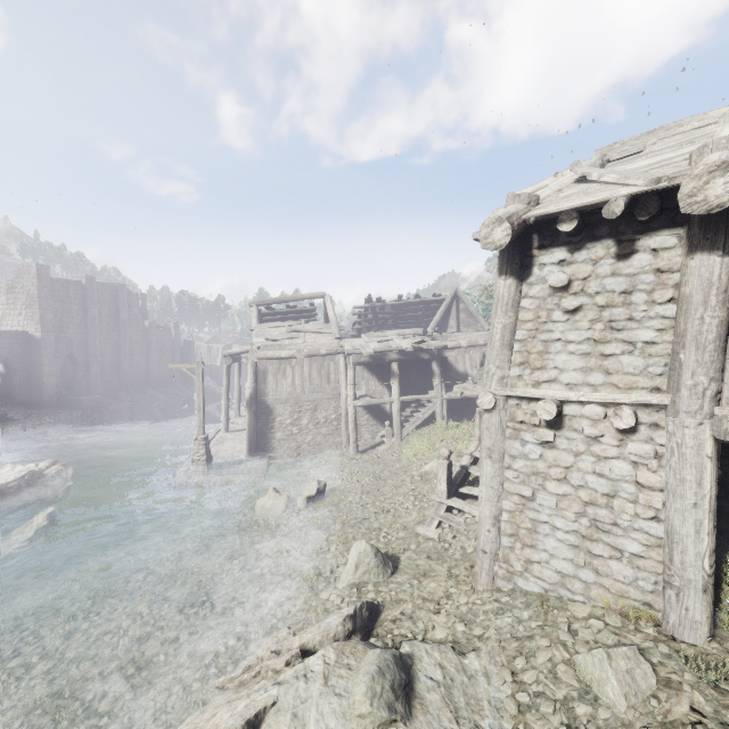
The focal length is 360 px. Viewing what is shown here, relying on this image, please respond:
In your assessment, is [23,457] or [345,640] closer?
[345,640]

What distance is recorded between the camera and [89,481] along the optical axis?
59.8 ft

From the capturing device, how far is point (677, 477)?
188 inches

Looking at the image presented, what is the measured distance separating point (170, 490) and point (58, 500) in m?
4.21

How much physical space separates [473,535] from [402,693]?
4350 millimetres

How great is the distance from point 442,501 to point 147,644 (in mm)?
7021

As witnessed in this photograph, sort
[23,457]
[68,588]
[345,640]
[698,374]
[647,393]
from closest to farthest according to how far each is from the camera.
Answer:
[698,374], [647,393], [345,640], [68,588], [23,457]

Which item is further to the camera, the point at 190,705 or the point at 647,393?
the point at 190,705

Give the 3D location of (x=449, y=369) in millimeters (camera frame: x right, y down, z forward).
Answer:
(5060, 306, 21734)

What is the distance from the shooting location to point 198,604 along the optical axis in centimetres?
819

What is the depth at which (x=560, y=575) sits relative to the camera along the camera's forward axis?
579 centimetres

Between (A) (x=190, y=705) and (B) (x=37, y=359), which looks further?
(B) (x=37, y=359)

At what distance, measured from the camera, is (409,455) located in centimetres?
1534

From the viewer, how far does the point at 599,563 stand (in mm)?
5426

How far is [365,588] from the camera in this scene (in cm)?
752

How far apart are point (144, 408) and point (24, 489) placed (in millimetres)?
28042

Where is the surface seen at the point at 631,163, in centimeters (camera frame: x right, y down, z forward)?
(511, -384, 697)

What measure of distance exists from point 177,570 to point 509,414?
31.4 feet

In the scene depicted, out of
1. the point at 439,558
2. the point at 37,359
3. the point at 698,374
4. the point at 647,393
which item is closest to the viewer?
the point at 698,374

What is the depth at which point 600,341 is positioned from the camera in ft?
18.1

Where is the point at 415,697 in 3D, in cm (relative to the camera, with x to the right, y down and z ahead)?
(63, 415, 454)

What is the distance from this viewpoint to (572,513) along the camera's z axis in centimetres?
571

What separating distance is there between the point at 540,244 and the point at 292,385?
15.8 m
